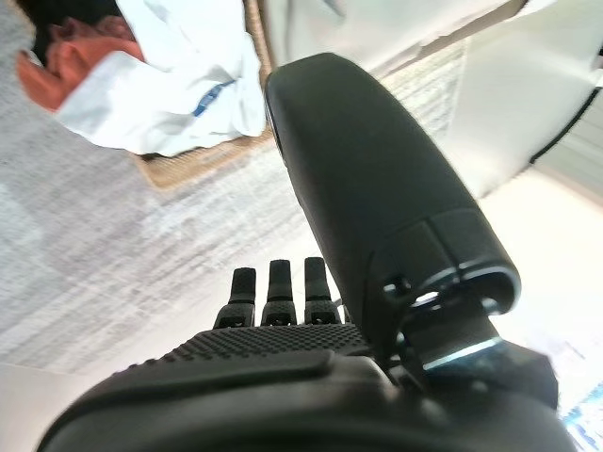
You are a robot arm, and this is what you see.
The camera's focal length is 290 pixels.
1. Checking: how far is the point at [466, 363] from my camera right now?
5.0 cm.
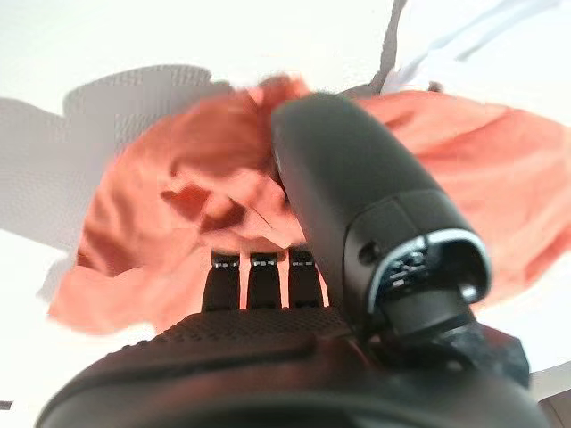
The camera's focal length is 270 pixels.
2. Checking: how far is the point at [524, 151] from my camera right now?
15.0 cm.
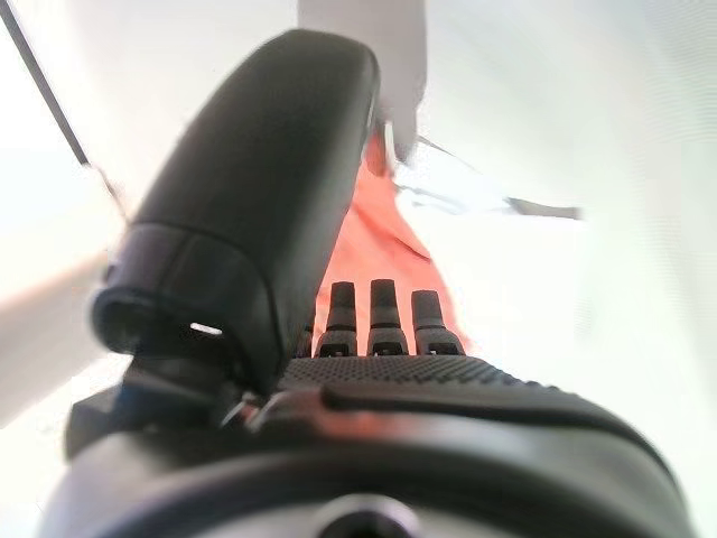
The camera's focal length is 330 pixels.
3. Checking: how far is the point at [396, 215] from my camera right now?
30.2 cm.
